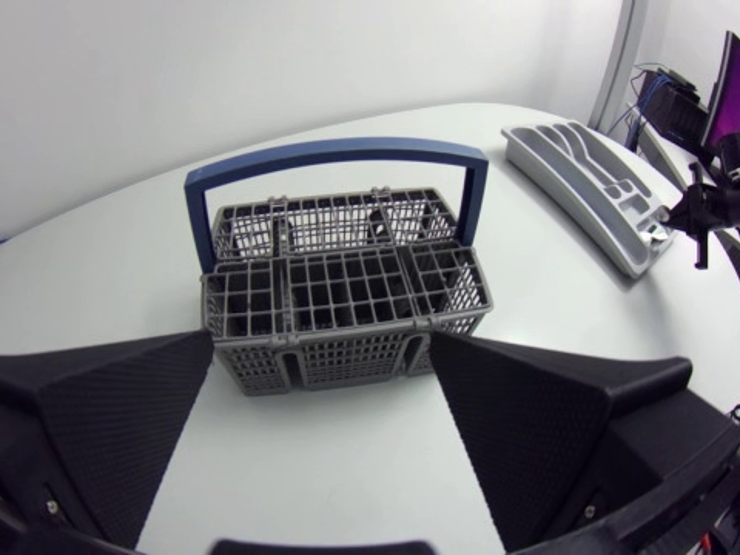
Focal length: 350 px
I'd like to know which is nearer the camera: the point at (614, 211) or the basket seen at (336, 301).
the basket seen at (336, 301)
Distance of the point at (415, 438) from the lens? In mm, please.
306 mm
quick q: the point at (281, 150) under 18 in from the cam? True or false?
true
